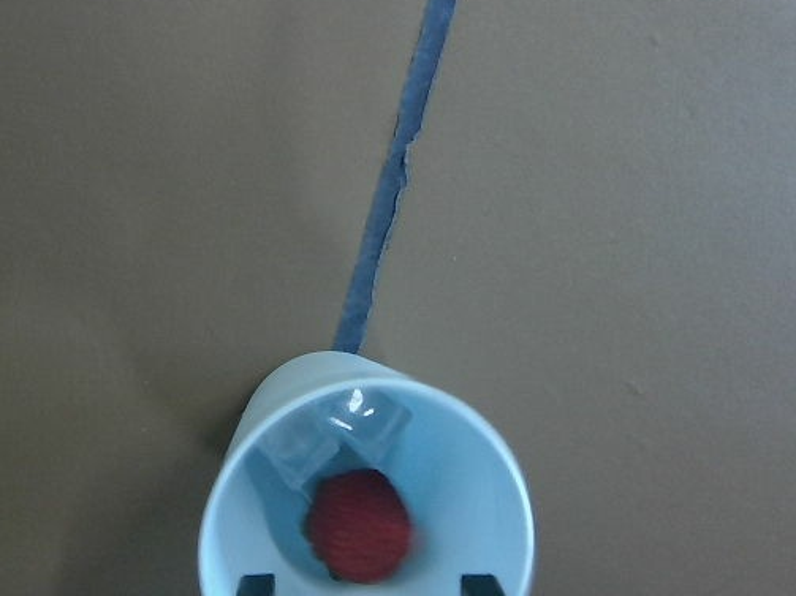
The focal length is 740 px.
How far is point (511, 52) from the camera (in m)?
0.254
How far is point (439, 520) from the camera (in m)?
0.214
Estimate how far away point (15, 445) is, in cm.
23.5
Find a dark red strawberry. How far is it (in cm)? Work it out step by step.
Location: (358, 528)
Edge pixels: (317, 552), (402, 503)
Apparent size = sqrt((402 - 317)^2 + (552 - 503)^2) = 98 px
Physical size ≈ 3.0 cm
Depth = focal length * physical size / apparent size = 740 * 3.0 / 98 = 22.7 cm
